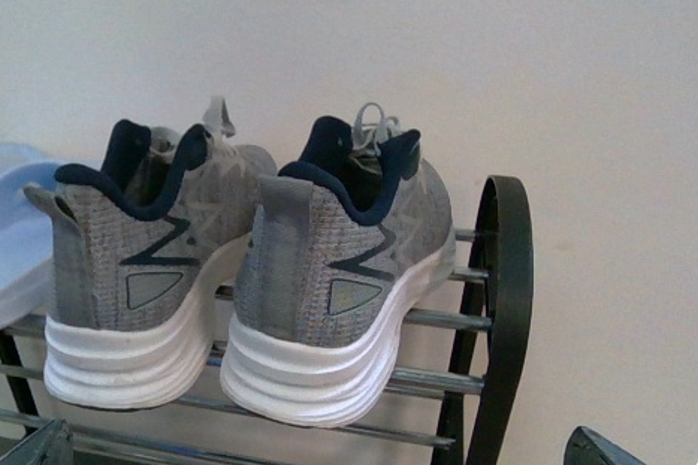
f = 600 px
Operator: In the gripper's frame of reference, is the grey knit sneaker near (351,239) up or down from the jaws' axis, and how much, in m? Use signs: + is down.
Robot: 0.035
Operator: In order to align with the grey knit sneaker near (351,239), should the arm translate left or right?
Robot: right
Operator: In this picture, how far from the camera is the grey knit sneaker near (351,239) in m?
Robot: 0.260
